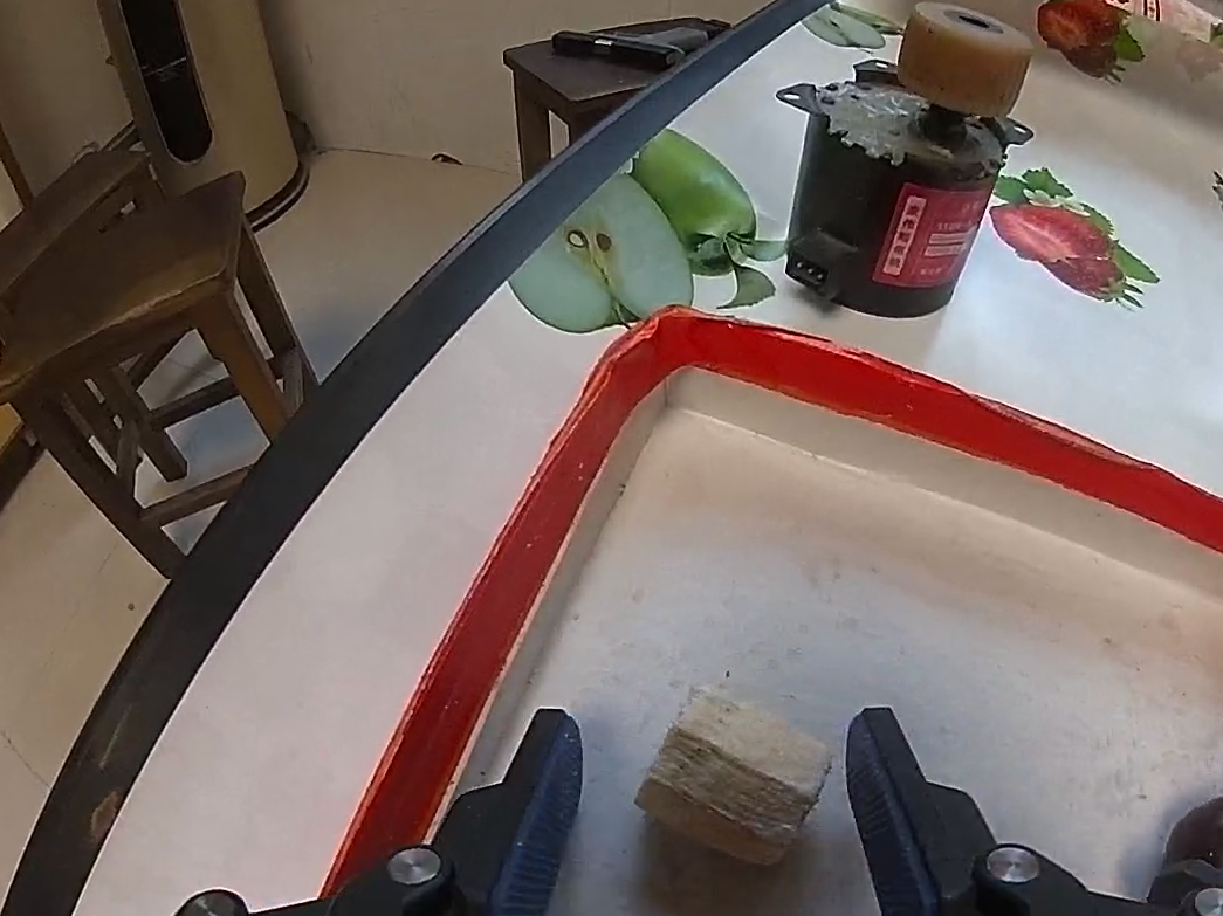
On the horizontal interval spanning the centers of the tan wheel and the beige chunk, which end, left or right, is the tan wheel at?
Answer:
right
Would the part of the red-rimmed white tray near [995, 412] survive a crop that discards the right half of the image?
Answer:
no
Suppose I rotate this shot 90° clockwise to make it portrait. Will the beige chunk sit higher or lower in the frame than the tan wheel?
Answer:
higher
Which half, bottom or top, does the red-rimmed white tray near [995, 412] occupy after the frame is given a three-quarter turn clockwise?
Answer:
top
